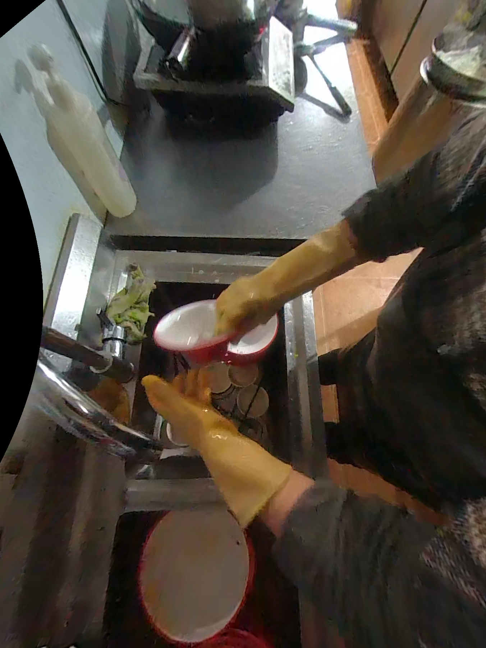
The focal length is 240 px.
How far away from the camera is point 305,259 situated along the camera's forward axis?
397 millimetres

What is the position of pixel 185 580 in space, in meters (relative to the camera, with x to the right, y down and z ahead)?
(-0.115, 0.510, 0.479)

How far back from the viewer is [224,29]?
2.053ft

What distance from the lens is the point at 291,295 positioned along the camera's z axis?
39.8 cm

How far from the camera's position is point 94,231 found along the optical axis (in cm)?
49.6

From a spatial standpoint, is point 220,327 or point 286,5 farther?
point 286,5

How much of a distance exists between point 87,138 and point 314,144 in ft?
1.937

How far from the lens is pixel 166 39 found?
0.597 meters

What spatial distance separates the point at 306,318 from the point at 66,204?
526 mm

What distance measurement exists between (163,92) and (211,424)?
855 mm

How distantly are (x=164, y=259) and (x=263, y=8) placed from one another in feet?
2.351

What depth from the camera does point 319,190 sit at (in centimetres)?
65.7

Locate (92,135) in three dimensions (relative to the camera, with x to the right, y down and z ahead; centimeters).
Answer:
(-28.4, -35.7, 45.6)

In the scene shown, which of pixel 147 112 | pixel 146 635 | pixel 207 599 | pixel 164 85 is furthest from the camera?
pixel 147 112

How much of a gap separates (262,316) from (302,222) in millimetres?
341

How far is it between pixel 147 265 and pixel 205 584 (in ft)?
2.226

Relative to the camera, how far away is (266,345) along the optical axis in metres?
0.535

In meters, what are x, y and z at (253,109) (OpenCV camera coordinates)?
(0.029, -0.588, 0.661)

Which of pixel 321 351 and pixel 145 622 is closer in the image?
pixel 145 622

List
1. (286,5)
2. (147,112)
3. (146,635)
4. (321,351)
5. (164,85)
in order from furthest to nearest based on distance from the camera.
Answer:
(321,351), (286,5), (147,112), (164,85), (146,635)

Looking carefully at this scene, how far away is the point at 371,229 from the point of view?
34.9 cm

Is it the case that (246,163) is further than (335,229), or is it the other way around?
(246,163)

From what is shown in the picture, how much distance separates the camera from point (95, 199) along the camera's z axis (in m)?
0.547
